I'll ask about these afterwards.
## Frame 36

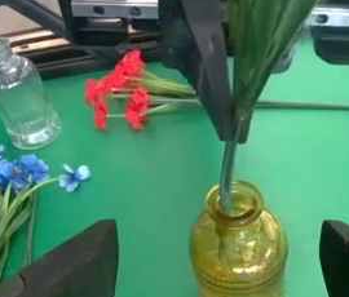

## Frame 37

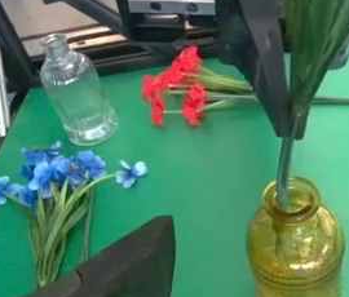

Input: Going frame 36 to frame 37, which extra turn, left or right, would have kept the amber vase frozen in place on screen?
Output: right
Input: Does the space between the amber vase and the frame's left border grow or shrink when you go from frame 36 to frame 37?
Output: grow
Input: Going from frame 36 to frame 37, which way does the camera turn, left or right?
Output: left
